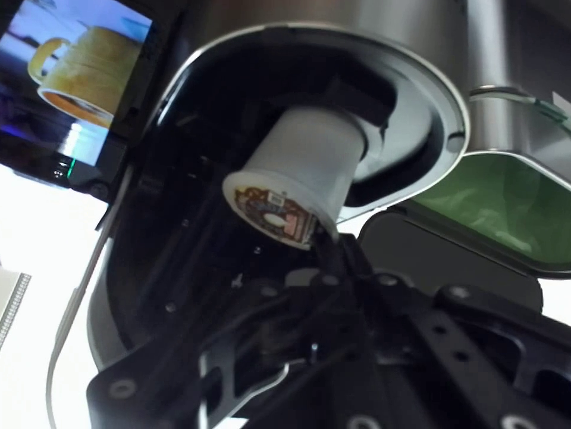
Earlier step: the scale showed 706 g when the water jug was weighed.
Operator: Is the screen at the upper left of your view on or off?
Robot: The screen is on and showing a picture.
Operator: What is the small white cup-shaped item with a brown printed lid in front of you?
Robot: A coffee pod
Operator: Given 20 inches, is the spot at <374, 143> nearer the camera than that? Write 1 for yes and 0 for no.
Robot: 1
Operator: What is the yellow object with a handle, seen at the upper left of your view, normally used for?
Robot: Drinking hot drinks
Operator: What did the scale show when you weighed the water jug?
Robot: 706 g
